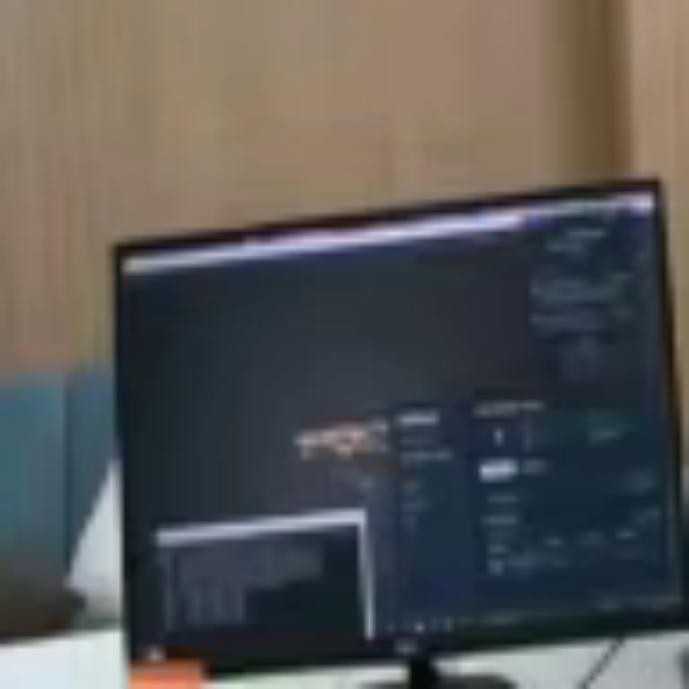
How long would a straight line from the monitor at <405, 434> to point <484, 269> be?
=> Approx. 0.14 m.
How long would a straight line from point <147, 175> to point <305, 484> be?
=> Approx. 1.82 m.
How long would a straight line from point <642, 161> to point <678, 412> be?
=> Approx. 1.60 m.
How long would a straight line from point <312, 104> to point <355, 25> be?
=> Approx. 0.20 m.
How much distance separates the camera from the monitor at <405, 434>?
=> Approx. 0.96 m.
